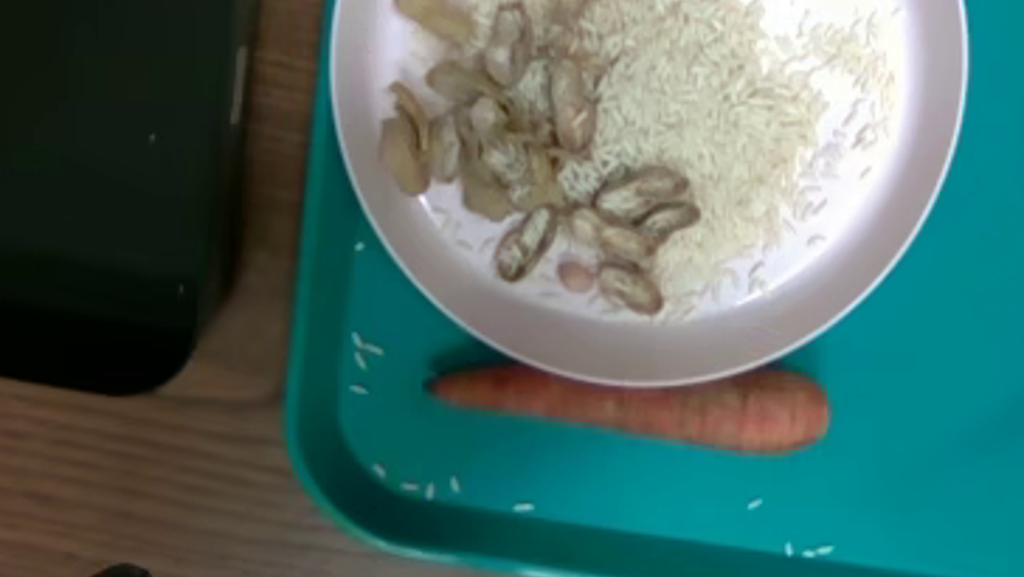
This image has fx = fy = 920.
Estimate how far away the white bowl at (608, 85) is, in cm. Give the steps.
Real size ~ 18.7 cm
Opposite edges: (333, 85), (963, 85)
Size in pixels = 963 - 333 = 630 px
Distance from the camera = focal length * real size / size in pixels = 920 * 18.7 / 630 = 27.3 cm
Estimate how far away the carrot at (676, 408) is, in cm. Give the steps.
Real size ~ 12.2 cm
Opposite edges: (448, 404), (827, 412)
Size in pixels = sqrt((827 - 448)**2 + (412 - 404)**2) = 379 px
Distance from the camera = focal length * real size / size in pixels = 920 * 12.2 / 379 = 29.6 cm
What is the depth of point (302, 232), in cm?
28.2
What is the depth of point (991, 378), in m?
0.31
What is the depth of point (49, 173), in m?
0.29
